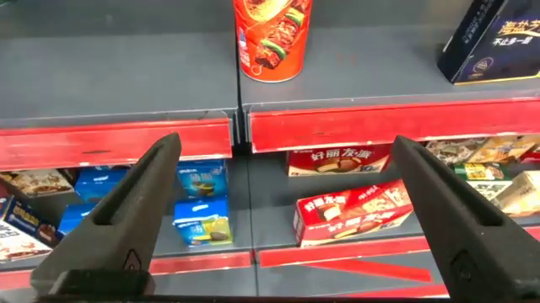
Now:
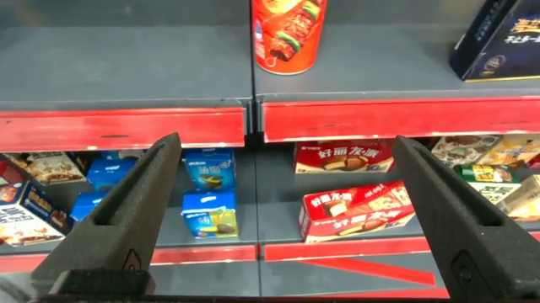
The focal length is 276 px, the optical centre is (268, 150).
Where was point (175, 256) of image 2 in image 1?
[170, 265]
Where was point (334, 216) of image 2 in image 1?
[328, 220]
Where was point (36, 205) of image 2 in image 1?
[22, 220]
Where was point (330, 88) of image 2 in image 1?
[318, 95]
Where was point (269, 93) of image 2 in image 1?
[255, 102]
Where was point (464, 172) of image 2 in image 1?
[456, 170]
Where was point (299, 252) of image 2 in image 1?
[295, 256]
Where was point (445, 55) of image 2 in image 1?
[433, 57]
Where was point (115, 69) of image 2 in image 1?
[95, 81]
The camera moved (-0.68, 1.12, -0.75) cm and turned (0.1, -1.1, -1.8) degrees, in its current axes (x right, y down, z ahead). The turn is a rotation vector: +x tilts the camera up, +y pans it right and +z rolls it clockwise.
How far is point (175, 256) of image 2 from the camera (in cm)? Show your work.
Match in image 1: (170, 265)
Lens distortion: small
With the camera's turn undone = (170, 265) rotated by (-0.1, 1.1, 1.8) degrees = (172, 262)
Disparity in y = 262 - 256 = 6 px, too small to triangulate
Depth ≈ 61.3 cm
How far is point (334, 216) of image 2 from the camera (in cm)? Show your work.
Match in image 1: (328, 220)
Lens distortion: small
With the camera's turn undone = (328, 220) rotated by (-0.1, 1.1, 1.8) degrees = (331, 223)
Disparity in y = 223 - 216 = 7 px, too small to triangulate
Depth ≈ 54.0 cm
